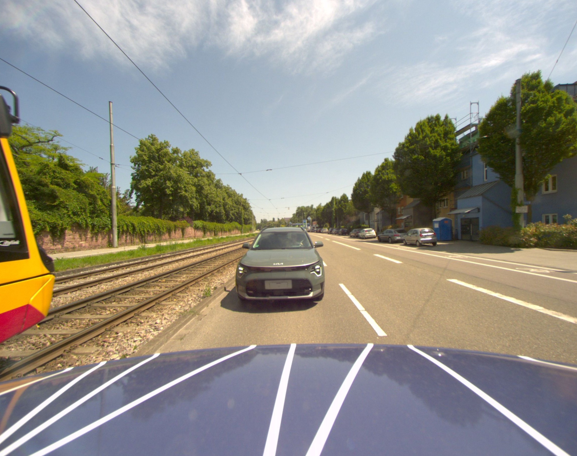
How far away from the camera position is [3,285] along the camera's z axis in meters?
2.35

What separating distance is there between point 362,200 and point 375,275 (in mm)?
39956

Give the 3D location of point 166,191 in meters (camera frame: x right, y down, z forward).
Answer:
(-16.89, -5.00, 32.00)

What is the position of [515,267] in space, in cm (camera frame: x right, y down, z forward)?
(937, 163, 914)

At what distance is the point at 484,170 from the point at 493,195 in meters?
3.03

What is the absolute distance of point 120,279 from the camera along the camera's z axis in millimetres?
8032

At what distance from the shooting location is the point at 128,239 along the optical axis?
20804 millimetres

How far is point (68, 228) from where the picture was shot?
49.4 feet

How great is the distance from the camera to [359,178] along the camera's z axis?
47154 mm

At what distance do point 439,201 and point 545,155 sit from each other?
39.3 ft

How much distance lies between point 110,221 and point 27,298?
1941 cm

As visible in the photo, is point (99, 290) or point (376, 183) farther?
point (376, 183)

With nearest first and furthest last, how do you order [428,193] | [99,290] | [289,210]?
[99,290] < [428,193] < [289,210]

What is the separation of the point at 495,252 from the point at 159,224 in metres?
29.3

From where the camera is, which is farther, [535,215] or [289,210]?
[289,210]

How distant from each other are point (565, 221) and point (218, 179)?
58.5 m

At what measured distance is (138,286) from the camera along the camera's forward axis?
287 inches

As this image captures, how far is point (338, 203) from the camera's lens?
66154mm

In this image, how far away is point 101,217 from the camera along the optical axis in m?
18.0

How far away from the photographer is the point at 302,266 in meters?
4.34

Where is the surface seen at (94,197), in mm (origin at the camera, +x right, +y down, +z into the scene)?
(-13817, -2169, 16570)

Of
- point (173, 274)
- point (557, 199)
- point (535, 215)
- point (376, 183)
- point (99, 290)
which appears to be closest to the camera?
point (99, 290)

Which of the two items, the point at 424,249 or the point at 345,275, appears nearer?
the point at 345,275
